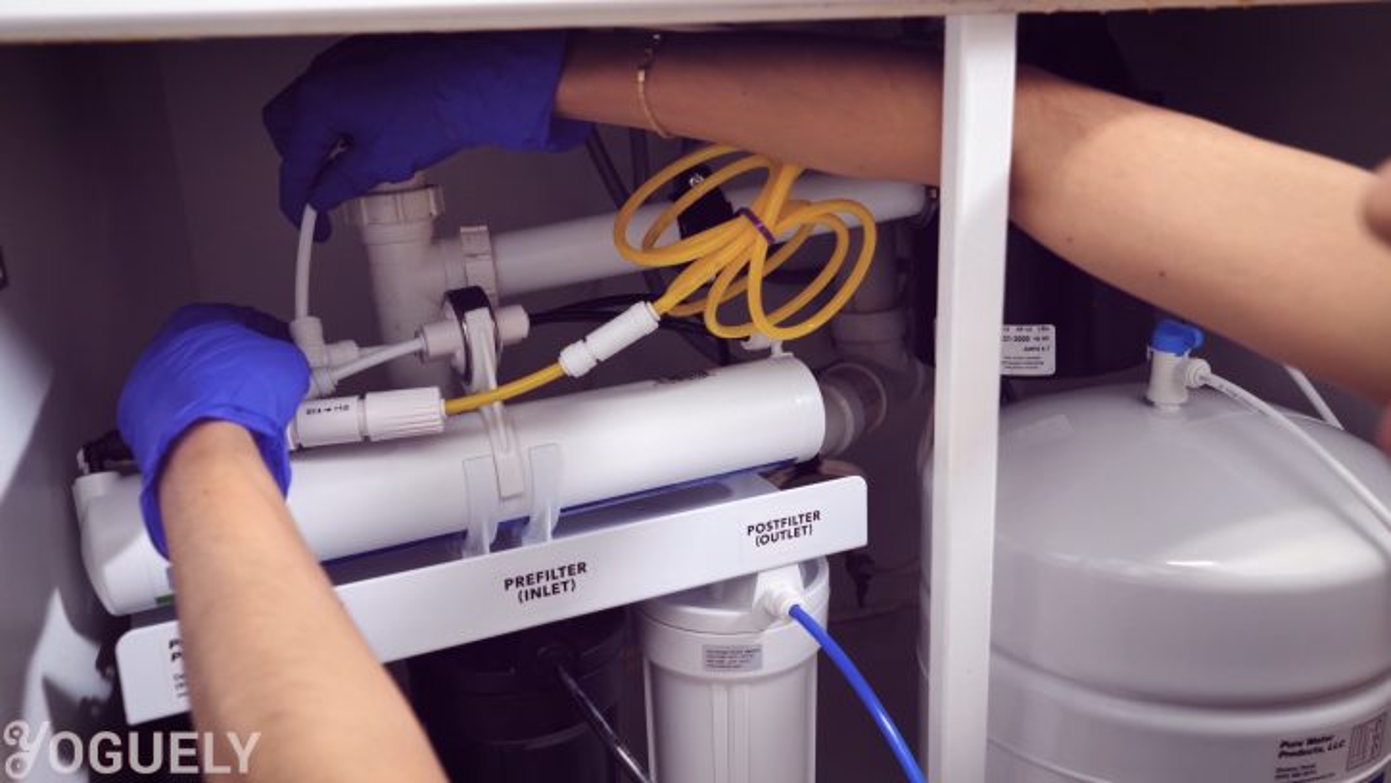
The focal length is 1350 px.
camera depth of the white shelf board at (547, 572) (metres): 0.574
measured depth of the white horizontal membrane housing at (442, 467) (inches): 22.3
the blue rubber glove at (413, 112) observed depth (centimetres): 56.3
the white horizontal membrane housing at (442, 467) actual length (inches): 12.8
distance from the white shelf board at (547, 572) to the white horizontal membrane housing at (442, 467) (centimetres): 6.3
